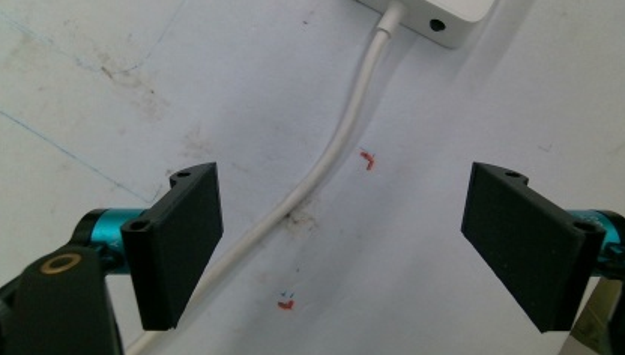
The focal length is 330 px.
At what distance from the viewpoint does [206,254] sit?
95mm

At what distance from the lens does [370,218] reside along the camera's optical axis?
0.625 ft

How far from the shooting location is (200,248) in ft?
0.300

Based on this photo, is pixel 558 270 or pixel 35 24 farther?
pixel 35 24

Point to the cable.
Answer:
(326, 161)

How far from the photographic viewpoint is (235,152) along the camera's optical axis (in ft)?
0.651

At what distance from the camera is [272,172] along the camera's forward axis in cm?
19.6

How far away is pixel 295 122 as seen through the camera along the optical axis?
197mm

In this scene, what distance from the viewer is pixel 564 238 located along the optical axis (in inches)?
2.65

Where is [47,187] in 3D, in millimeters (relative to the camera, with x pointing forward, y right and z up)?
(204, -167, -6)

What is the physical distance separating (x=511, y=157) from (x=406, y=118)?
65mm

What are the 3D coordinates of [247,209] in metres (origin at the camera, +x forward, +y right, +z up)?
(0.195, -0.039, -0.019)

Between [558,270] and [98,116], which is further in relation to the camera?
[98,116]

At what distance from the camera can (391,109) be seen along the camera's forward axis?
0.638 feet

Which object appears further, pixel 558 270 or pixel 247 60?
pixel 247 60

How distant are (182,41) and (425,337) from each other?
231mm

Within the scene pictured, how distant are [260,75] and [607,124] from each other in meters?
0.206

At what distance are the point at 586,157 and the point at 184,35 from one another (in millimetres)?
253
